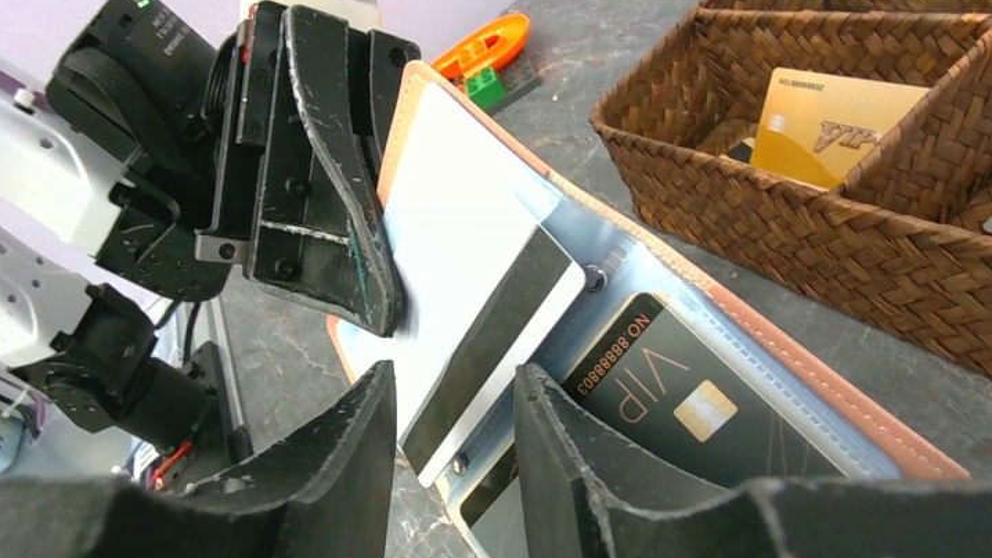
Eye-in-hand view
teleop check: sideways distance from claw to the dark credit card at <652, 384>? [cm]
4.1 centimeters right.
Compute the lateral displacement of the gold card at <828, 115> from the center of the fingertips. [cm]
18.6 centimeters right.
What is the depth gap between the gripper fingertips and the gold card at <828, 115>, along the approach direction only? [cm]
About 18.0 centimeters.
